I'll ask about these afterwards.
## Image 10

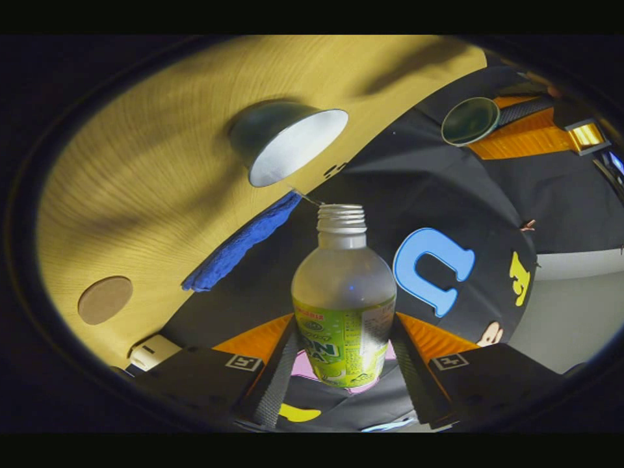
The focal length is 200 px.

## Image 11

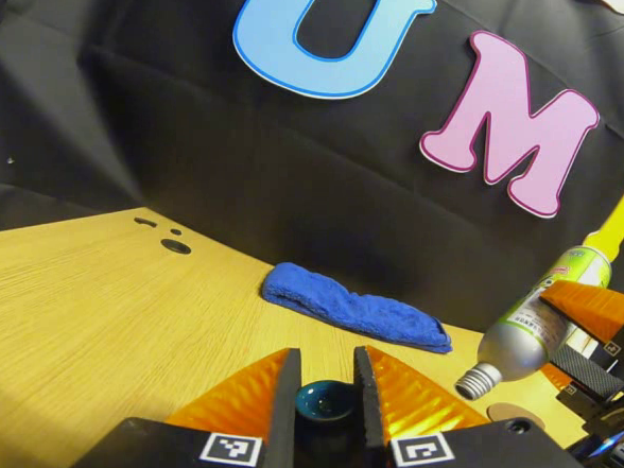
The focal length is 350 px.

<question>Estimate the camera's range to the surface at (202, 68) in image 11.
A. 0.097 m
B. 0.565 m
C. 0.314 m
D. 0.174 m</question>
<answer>B</answer>
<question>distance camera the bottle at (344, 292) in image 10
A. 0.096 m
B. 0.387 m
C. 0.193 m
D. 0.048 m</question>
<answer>A</answer>
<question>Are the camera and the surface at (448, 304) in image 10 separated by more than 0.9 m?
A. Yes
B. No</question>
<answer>B</answer>
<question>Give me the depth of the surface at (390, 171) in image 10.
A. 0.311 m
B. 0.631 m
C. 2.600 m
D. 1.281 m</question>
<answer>B</answer>
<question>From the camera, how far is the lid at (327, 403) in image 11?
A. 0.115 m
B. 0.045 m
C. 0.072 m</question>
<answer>A</answer>
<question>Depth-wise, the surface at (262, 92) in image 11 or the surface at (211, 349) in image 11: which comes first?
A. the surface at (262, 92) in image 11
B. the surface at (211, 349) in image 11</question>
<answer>B</answer>
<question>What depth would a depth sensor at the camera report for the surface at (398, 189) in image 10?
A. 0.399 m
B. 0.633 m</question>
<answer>B</answer>
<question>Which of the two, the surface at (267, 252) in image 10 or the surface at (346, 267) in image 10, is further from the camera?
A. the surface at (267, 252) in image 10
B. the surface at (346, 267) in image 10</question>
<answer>A</answer>
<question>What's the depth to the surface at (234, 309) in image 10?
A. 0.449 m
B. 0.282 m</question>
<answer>A</answer>
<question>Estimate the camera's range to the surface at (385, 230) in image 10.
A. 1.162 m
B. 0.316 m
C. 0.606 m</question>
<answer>C</answer>
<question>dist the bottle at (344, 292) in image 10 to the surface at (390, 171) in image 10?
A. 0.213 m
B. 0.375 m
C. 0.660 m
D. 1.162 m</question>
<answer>C</answer>
